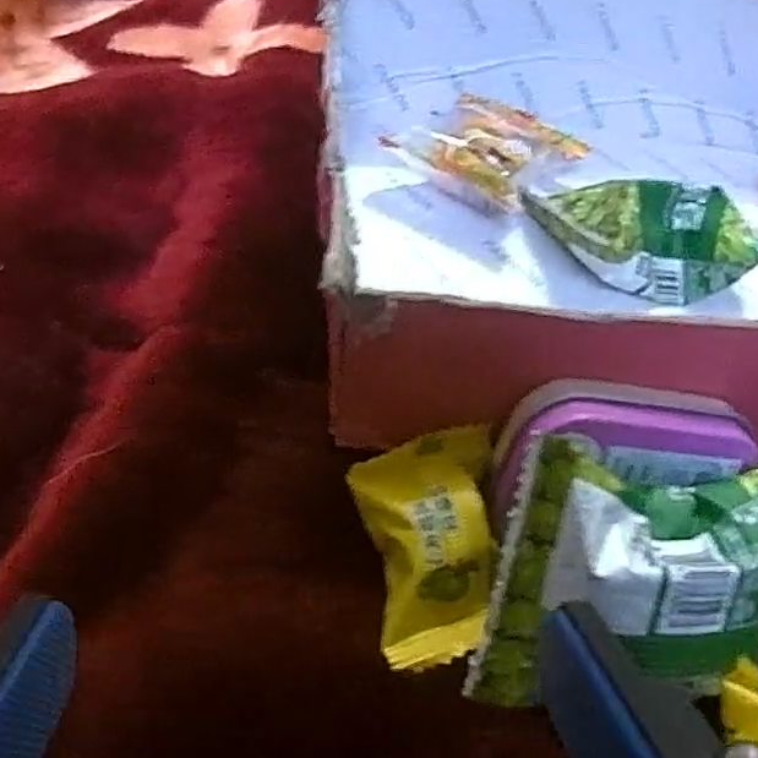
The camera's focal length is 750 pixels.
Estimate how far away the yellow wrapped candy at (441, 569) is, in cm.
15.1
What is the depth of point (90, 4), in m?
0.34
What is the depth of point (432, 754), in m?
0.13
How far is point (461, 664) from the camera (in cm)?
14.2
